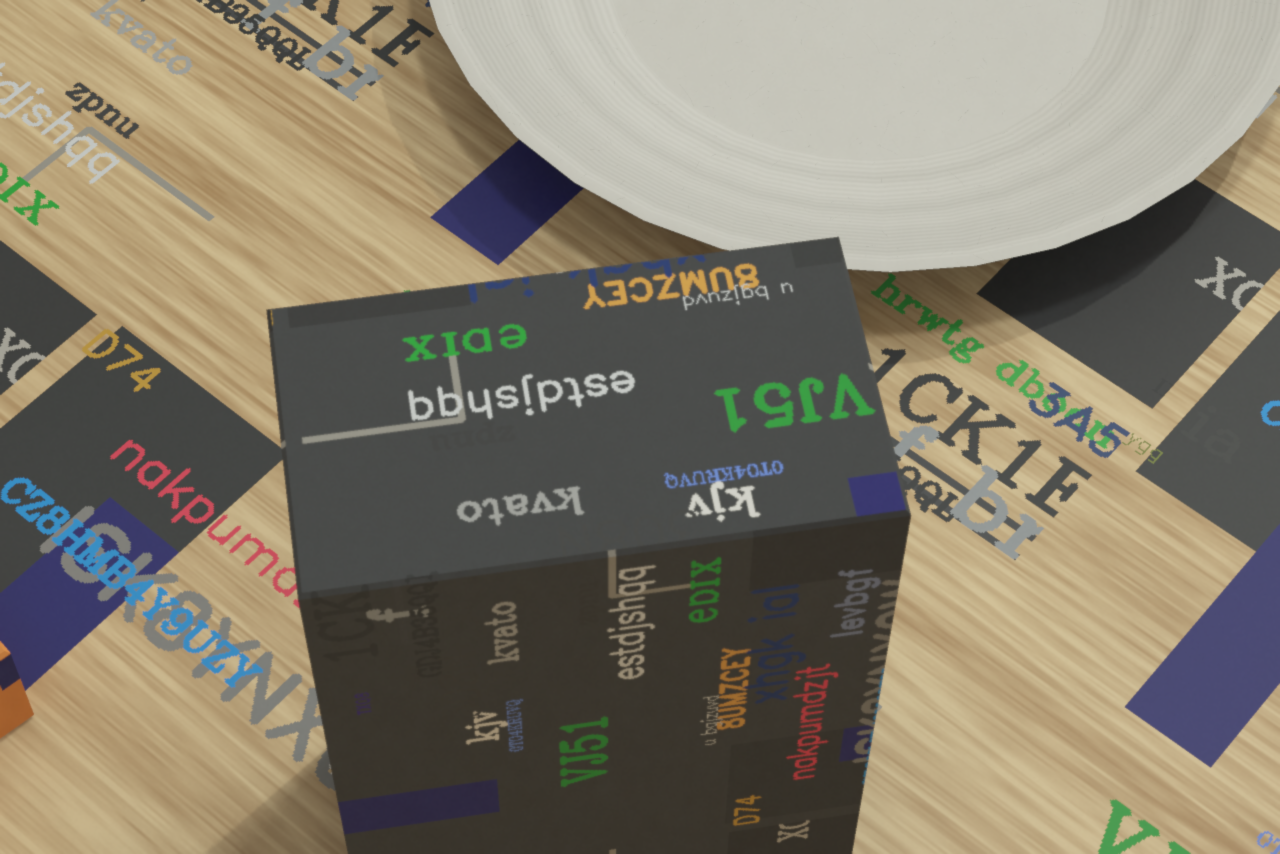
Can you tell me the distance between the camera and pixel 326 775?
23.22 inches

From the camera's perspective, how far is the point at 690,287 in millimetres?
465

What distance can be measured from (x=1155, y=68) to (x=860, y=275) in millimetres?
98

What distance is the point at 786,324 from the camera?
461mm

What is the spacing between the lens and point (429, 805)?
50.0 cm

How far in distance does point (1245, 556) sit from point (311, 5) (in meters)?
0.284

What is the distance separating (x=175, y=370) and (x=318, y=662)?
21.6 centimetres

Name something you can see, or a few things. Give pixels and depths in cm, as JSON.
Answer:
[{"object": "box", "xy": [595, 555], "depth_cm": 43.5}]

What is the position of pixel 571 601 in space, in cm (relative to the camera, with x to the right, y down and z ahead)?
(-1.1, 2.9, 44.6)

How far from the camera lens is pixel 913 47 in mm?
703

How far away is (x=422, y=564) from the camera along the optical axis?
17.08 inches

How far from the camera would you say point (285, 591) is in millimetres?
615

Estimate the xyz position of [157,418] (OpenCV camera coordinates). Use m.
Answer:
(-0.115, -0.002, 0.641)

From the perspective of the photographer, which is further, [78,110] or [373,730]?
[78,110]

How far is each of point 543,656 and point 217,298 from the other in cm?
23.1

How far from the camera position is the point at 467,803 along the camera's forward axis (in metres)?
0.502

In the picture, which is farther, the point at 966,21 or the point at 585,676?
the point at 966,21
